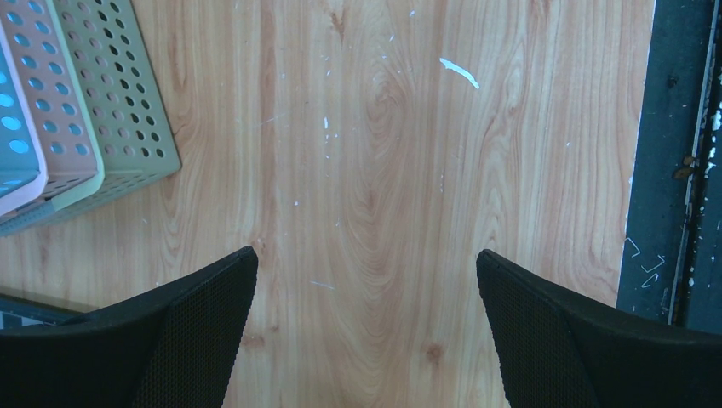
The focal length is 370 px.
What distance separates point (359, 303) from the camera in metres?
0.30

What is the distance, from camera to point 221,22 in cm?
31.0

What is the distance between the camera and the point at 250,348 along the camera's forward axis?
0.34m

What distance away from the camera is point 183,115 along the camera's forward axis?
0.33 meters

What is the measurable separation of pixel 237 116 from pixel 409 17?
162mm

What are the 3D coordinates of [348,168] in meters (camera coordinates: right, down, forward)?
(-0.015, -0.030, 0.288)

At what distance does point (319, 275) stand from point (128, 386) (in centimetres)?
23.7

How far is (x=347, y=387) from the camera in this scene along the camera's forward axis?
1.014ft

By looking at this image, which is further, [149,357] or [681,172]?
[681,172]

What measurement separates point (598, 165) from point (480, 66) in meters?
0.10

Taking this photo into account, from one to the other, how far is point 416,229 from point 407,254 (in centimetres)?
2.1

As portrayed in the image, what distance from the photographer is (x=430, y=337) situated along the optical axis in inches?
11.05

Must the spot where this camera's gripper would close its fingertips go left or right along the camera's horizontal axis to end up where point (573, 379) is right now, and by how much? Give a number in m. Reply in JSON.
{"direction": "right", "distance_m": 0.045}

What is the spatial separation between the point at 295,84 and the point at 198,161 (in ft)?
0.39

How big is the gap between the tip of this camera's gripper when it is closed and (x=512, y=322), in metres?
0.06

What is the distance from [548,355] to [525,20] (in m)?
0.22

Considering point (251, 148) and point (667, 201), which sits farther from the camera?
point (251, 148)

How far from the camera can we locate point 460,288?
0.883 ft

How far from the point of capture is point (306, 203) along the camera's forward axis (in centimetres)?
30.3

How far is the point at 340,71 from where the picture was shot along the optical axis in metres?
0.28

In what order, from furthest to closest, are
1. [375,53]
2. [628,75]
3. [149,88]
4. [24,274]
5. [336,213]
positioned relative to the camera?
[24,274] → [149,88] → [336,213] → [375,53] → [628,75]

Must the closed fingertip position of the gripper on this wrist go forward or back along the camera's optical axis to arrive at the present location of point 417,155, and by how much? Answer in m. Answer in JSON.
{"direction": "forward", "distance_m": 0.120}

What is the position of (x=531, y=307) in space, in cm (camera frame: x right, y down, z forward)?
(4.4, 2.7, 9.9)

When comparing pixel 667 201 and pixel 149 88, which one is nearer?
pixel 667 201

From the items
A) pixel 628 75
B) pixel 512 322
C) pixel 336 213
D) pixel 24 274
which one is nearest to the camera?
pixel 512 322

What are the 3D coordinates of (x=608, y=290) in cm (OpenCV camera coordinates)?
(15.7, 5.4, 23.7)

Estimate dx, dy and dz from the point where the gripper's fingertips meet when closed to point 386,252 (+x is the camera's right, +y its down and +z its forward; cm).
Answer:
(1.6, 1.6, 13.5)
